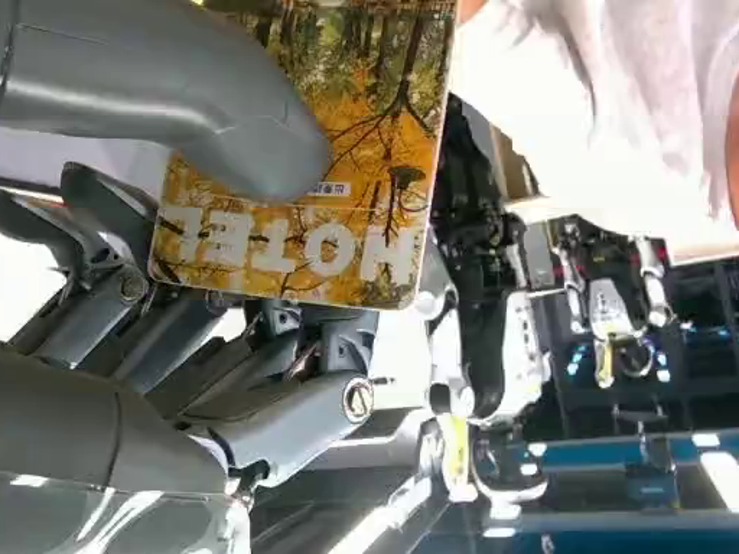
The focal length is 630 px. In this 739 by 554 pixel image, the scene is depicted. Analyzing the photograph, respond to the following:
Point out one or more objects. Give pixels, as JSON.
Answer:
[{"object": "card", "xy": [316, 110]}]

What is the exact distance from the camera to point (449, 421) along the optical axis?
6.296 feet

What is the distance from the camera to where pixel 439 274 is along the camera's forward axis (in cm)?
181.1

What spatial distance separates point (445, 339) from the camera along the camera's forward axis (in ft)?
5.887

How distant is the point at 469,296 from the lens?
1893 millimetres

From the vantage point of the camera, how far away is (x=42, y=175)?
3261 mm

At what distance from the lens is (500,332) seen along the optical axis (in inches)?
74.60
